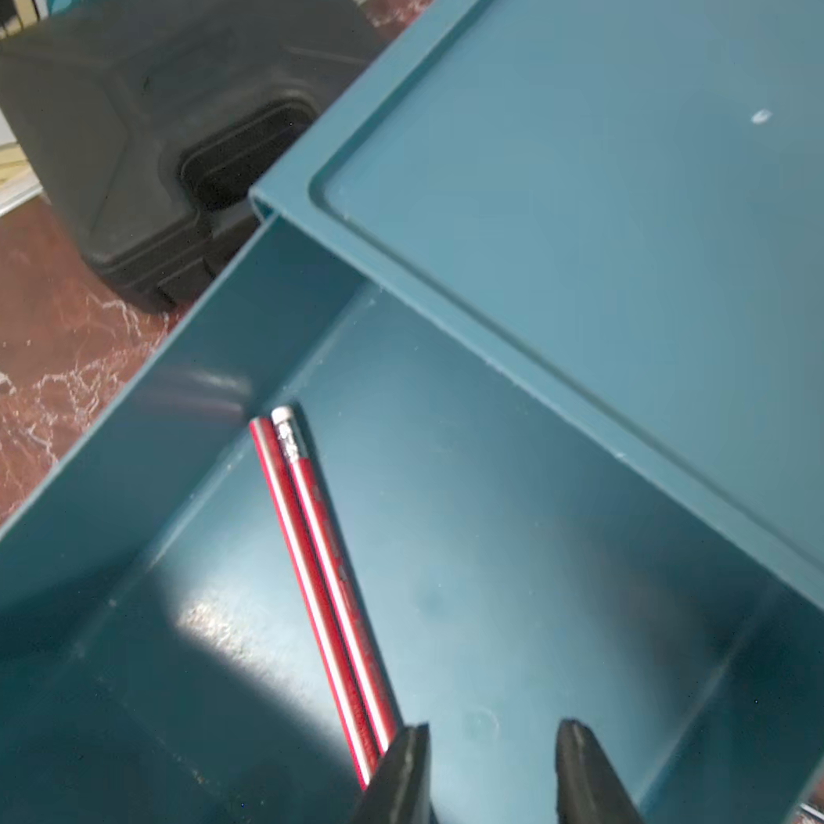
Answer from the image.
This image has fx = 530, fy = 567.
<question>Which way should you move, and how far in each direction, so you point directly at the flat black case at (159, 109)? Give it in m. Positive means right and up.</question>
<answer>-0.211, 0.119</answer>
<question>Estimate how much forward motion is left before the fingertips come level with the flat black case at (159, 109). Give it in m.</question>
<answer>0.319</answer>
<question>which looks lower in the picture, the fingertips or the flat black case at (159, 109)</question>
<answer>the fingertips</answer>
